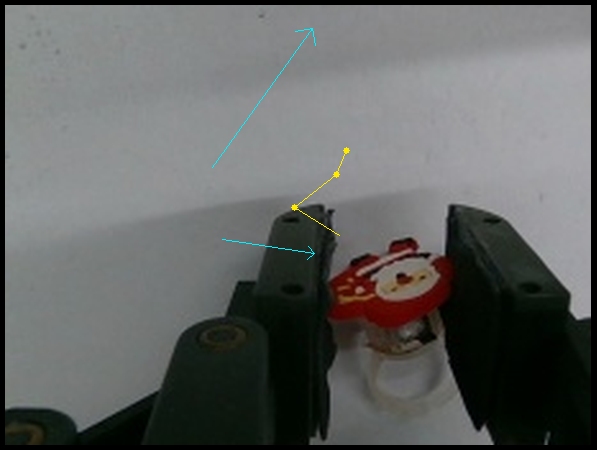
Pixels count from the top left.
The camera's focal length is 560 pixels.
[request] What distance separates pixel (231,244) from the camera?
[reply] about 106 mm
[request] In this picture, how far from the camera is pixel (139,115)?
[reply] about 105 mm
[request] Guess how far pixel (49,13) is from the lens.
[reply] about 104 mm
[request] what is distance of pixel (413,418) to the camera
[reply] about 108 mm
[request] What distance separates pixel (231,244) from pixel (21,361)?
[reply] about 41 mm
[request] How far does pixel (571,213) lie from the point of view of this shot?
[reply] about 117 mm
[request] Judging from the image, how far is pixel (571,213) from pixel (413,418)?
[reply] about 56 mm
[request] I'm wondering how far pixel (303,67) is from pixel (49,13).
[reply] about 46 mm
